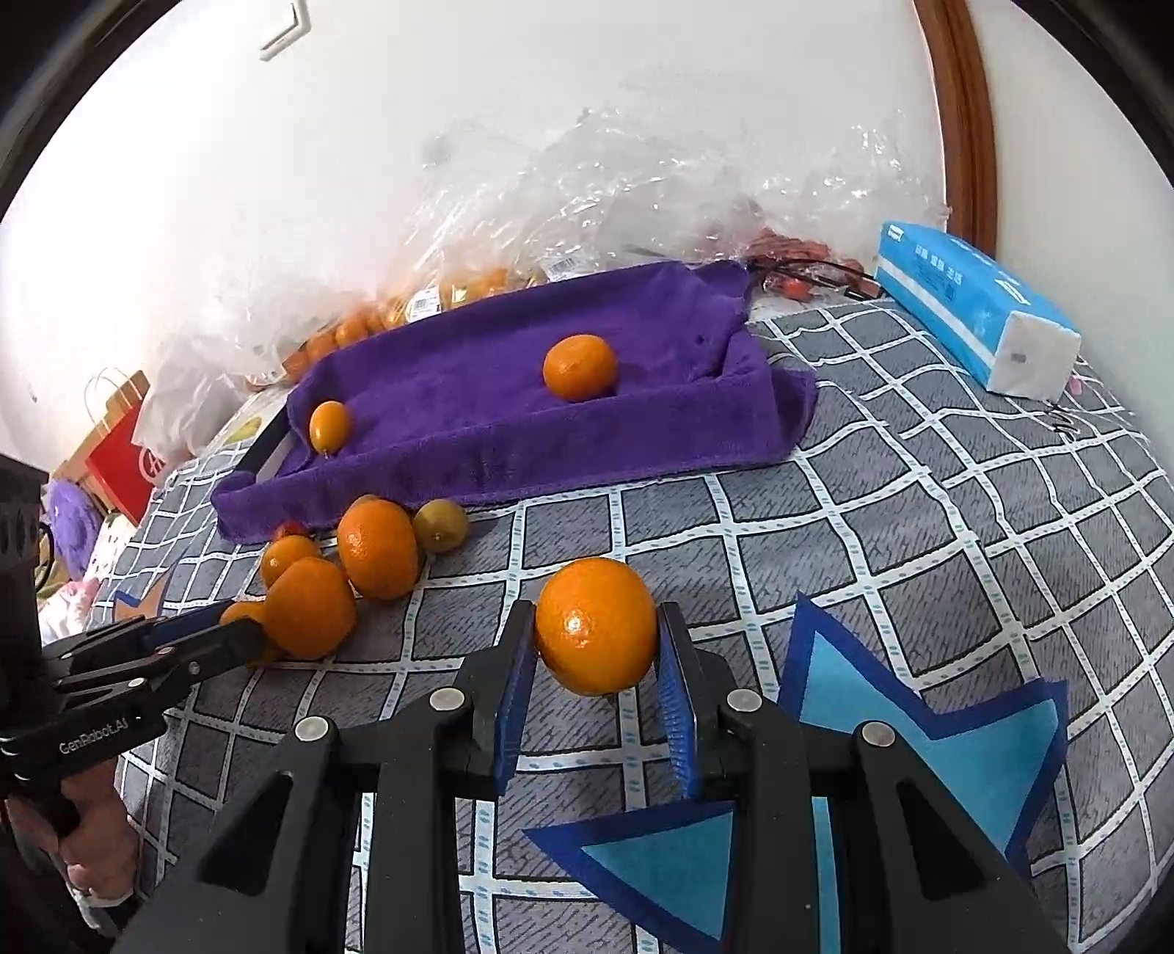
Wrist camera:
If a level laser beam moves upward across the image from its bottom, which of the blue tissue pack or the orange at pixel [596, 610] does it cross first?
=> the orange
Which side of the frame, left or right, would you cut away to lose the orange at pixel [596, 610] while keeping the blue tissue pack?
=> left
Which way would a fan aimed from the orange at pixel [596, 610] at the blue tissue pack push the air, left or right as seen by the camera?
=> right
Suppose the blue tissue pack and the orange at pixel [596, 610] were shifted, keeping their distances from the camera, so it looked straight through both. Which would be at the back, the blue tissue pack or the orange at pixel [596, 610]?
=> the blue tissue pack
Suppose you skip the blue tissue pack except when it is farther from the camera than the orange at pixel [596, 610]. Do you skip the blue tissue pack?
=> no
